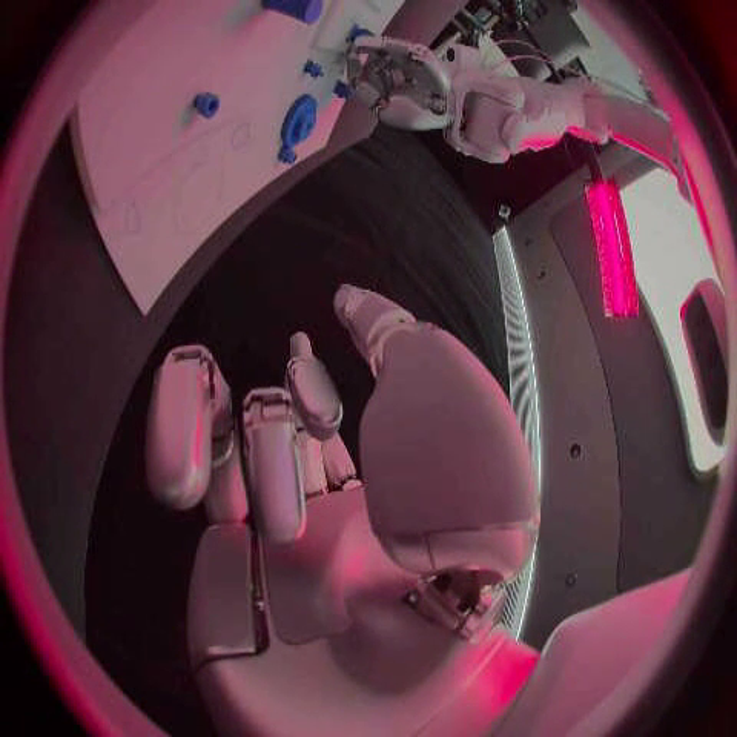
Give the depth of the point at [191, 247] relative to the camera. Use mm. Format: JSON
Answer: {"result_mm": 163}
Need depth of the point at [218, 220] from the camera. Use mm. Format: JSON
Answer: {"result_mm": 185}
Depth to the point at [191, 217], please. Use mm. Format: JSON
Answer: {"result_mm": 137}
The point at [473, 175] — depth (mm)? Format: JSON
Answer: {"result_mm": 2103}
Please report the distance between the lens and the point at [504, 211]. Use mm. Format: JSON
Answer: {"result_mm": 2293}
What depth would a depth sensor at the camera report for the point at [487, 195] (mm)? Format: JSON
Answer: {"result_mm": 2226}
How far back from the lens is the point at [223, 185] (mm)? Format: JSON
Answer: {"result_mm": 154}
